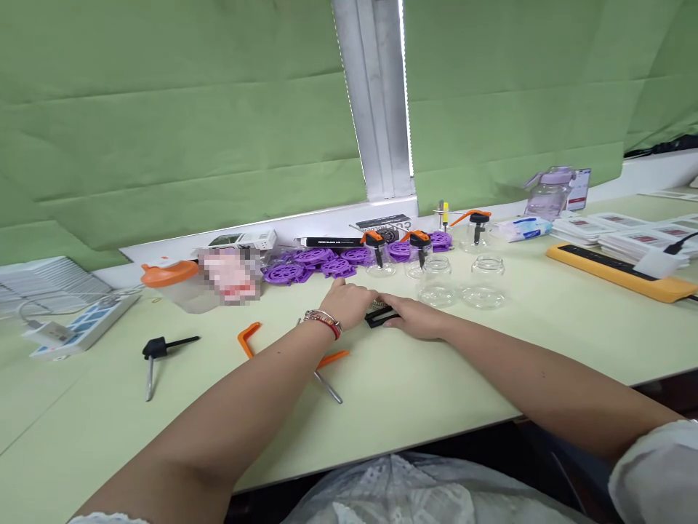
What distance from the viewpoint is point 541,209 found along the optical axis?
0.62 meters

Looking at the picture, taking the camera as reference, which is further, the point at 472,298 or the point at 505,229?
the point at 505,229

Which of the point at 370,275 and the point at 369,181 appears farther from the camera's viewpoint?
the point at 369,181

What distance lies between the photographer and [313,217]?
68.8cm

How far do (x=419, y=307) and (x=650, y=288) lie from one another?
1.285 ft

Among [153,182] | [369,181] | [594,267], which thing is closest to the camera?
[594,267]

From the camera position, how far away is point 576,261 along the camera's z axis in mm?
426

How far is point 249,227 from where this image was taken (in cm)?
66.9

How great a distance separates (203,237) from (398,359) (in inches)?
23.76

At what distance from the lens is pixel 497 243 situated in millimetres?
583

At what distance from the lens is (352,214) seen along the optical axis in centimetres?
68.9

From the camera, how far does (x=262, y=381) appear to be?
0.23 m

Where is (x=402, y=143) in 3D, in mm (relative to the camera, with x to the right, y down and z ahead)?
(148, -432, 627)

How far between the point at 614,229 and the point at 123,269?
1.25 metres

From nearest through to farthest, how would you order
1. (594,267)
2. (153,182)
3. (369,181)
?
1. (594,267)
2. (153,182)
3. (369,181)

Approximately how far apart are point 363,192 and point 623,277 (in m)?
0.60

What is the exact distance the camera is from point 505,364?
0.778 ft

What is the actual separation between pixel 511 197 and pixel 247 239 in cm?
81.2

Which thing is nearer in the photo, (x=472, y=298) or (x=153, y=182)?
(x=472, y=298)

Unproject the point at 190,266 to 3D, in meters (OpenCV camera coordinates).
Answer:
(-0.314, 0.011, 0.497)

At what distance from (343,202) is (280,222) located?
0.20 meters

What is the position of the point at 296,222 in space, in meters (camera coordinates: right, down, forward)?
(-0.147, -0.149, 0.688)

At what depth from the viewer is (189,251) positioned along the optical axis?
1.985ft
